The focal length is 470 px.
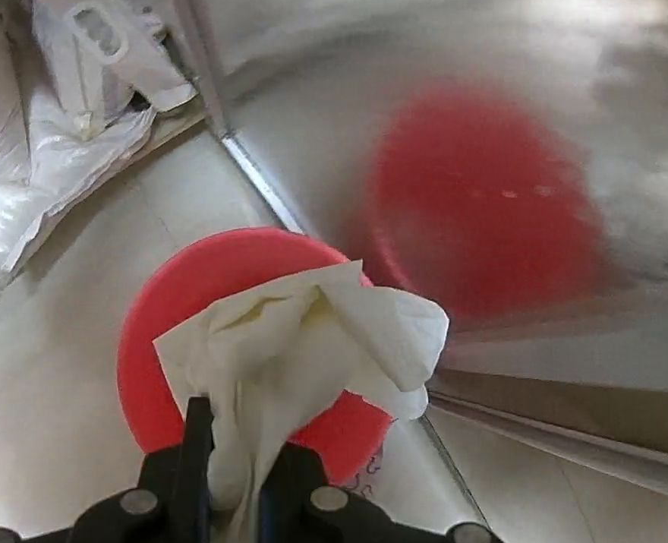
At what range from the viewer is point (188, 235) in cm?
60.3

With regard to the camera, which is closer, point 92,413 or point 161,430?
point 161,430

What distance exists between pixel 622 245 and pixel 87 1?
436 mm

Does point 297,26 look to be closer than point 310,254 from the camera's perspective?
Yes

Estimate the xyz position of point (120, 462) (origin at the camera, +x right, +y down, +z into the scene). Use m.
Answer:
(-0.287, 0.268, 0.551)

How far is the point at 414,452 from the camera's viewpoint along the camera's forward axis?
586 millimetres

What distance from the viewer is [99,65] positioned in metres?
0.392

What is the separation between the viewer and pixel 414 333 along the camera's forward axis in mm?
124

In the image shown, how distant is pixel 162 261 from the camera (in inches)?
23.41

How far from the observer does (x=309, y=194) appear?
1.351 ft

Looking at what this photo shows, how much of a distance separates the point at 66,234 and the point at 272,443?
62.4 cm

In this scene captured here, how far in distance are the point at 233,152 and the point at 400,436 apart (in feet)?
1.381

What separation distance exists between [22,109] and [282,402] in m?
0.507

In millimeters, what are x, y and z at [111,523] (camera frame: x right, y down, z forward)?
(-35, 43, 63)

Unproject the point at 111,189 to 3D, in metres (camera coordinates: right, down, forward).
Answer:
(-0.312, -0.122, 0.599)

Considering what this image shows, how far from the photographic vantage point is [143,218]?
598mm

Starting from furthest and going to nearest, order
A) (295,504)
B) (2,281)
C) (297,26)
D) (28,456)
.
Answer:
1. (28,456)
2. (2,281)
3. (297,26)
4. (295,504)

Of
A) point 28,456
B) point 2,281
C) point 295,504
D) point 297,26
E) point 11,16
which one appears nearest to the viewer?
point 295,504

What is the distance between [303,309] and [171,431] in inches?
11.99

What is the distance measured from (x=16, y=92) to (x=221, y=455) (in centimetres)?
49.2

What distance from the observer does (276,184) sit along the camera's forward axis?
50.4 cm

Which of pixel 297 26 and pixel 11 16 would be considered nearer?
pixel 297 26

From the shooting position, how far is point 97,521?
62 millimetres
